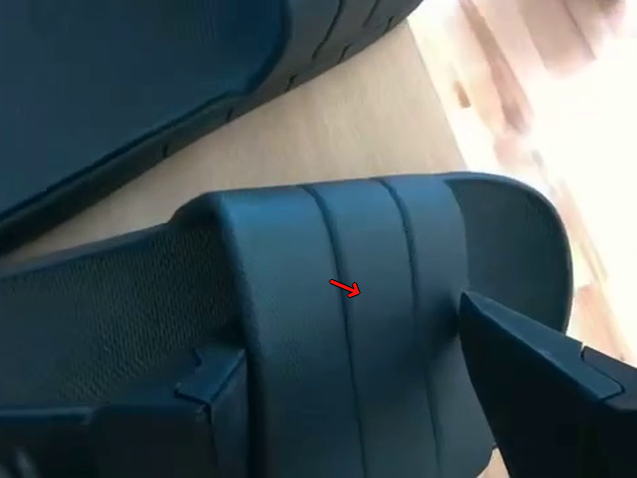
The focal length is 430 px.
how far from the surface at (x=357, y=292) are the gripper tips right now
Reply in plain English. The gap between the jaw tips and the surface at (x=357, y=292) is about 0.016 meters.
